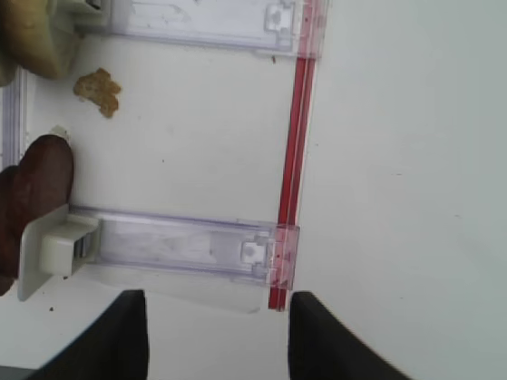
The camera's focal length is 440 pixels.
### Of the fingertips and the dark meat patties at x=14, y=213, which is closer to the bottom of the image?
The fingertips.

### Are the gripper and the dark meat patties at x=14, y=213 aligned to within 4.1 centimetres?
No.

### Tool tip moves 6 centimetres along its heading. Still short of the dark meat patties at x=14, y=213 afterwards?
Yes.

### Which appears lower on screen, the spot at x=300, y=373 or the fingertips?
The spot at x=300, y=373.

